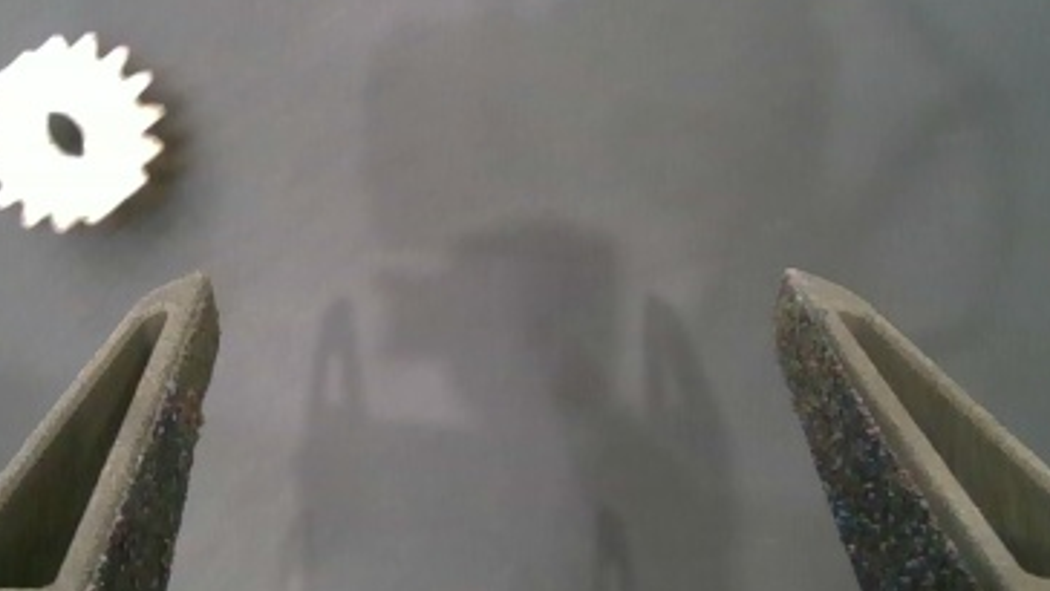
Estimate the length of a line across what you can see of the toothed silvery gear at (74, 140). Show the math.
Physical size ~ 4.2 cm
Opposite edges: (9, 63), (124, 200)
Size in pixels = sqrt((124 - 9)**2 + (200 - 63)**2) = 179 px
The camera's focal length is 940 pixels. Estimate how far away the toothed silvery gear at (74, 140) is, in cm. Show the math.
Depth = focal length * physical size / size in pixels = 940 * 4.2 / 179 = 22.1 cm
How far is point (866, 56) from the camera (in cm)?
22.7
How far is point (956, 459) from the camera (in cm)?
9.5
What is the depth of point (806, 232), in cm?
23.3
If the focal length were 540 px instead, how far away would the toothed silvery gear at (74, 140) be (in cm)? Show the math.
Depth = focal length * physical size / size in pixels = 540 * 4.2 / 179 = 12.7 cm
